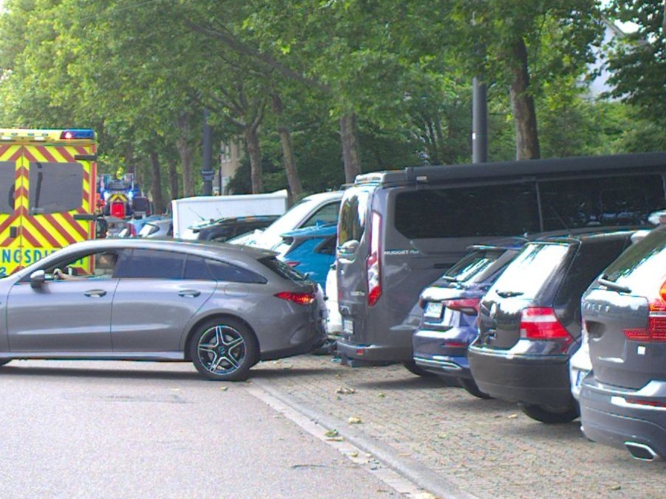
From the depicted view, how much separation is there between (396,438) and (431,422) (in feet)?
4.83

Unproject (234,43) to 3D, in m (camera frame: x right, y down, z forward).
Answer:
(-2.78, -5.79, 71.96)

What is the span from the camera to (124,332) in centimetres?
2617

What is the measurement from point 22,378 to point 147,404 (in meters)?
3.38

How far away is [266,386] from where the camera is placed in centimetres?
2529

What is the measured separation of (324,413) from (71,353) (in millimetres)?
5400

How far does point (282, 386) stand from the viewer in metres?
25.3

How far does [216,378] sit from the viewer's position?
2635 cm

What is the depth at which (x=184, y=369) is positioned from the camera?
27.4 m

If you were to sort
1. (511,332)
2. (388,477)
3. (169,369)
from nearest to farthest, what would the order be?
(388,477) < (511,332) < (169,369)

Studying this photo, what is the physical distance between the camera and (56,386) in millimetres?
24333

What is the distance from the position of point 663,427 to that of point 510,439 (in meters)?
5.81

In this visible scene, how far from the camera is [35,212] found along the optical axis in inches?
1449

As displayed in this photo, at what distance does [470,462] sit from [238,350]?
973cm

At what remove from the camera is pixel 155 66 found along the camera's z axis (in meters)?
70.1

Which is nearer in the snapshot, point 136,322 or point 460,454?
point 460,454

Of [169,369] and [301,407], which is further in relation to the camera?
[169,369]

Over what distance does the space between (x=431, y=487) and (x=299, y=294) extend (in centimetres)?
1039

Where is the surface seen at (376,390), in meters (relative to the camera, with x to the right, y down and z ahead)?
(0.40, 1.30, 23.55)

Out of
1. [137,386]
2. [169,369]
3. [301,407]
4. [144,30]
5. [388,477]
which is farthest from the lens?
[144,30]

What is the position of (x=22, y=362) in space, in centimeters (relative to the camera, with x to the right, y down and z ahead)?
(-341, 123, 2786)

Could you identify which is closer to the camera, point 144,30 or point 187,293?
point 187,293

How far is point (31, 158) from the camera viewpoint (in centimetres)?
3685
